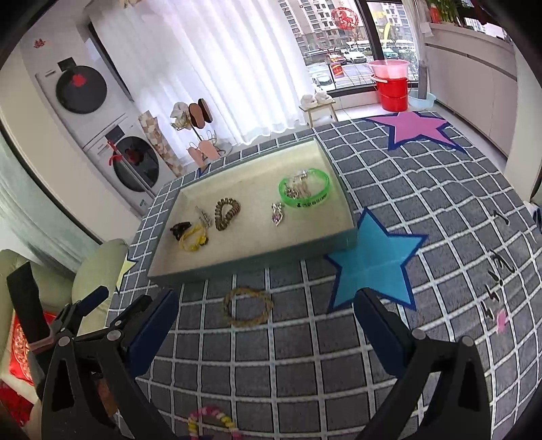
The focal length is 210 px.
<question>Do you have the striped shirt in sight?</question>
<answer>Nope</answer>
<question>Any tray in view?</question>
<answer>Yep</answer>
<question>The surface at (220,143) is how far from the camera in m? Round it.</question>
<answer>1.87</answer>
